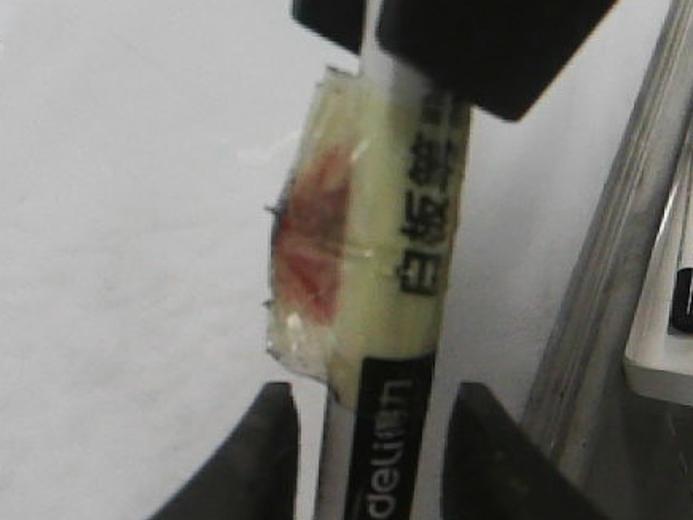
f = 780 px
From pixel (10, 29), how far is pixel (606, 410) (meters)?
0.185
From where this photo was taken, how far away is pixel (593, 13) (meters)?
0.092
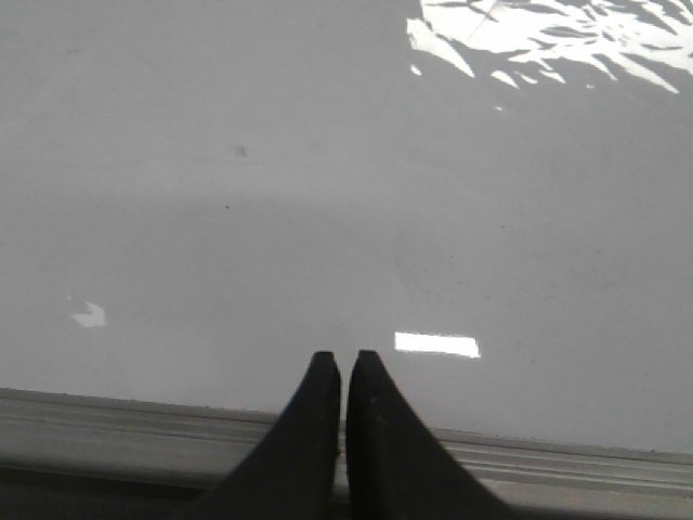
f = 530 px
From pixel (39, 406), how far is pixel (571, 99) (meters)?
0.179
From where this photo was taken, how far away is pixel (571, 99) (meters)?
0.168
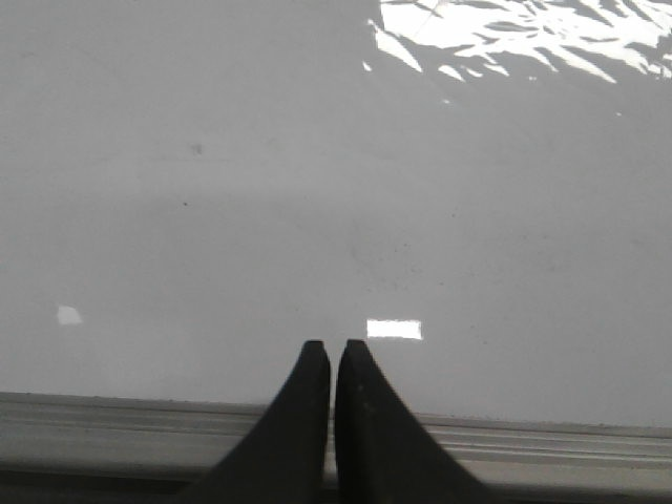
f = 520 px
From pixel (337, 66), how far is pixel (195, 75) (meters)?
0.046
From where this photo was taken, how far away is pixel (266, 422) (meters)?
0.079
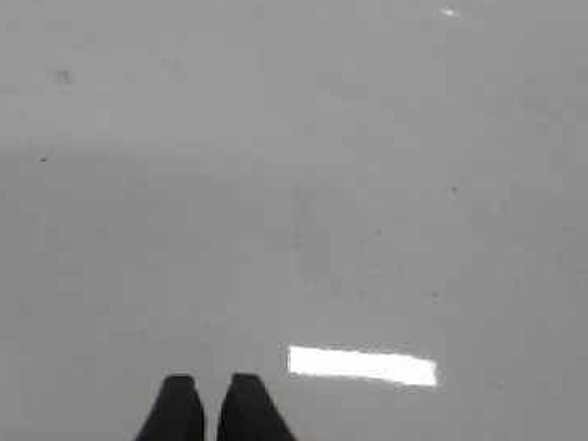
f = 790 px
From pixel (25, 91), how far is pixel (533, 202) (meters)?
0.107
From where this photo was taken, how far away is pixel (25, 91) (meters)?
0.163
